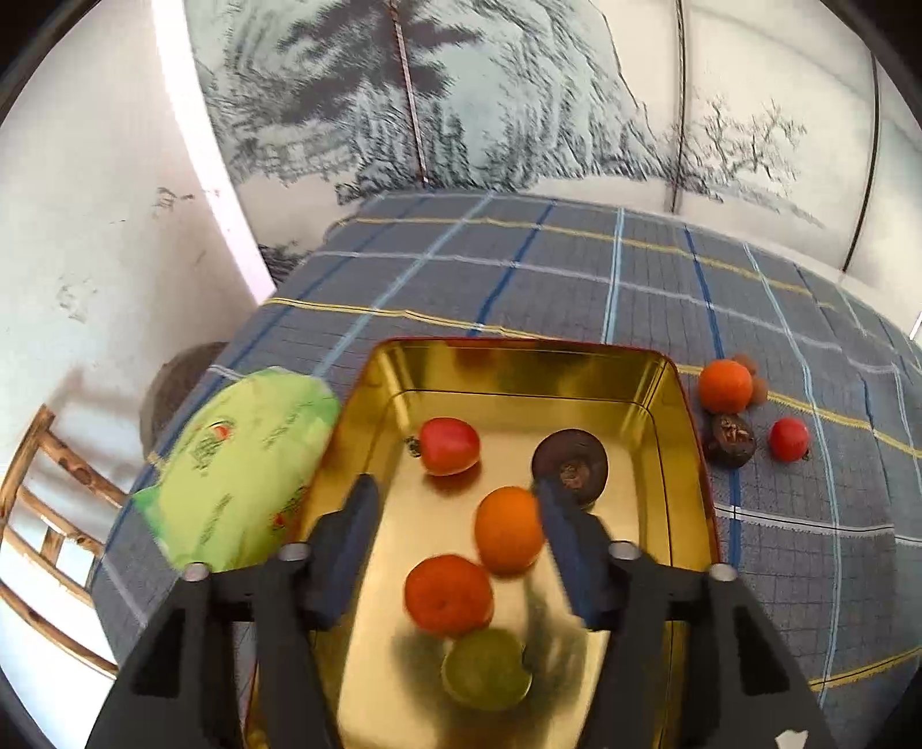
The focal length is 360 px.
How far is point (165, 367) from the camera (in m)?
0.633
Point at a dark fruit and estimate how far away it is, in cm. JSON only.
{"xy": [571, 456], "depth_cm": 16.7}
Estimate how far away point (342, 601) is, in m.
0.068
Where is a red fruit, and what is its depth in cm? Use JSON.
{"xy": [449, 443], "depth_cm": 18.1}
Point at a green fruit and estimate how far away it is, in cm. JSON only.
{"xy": [484, 674], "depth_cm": 10.2}
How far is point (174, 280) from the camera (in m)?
0.626
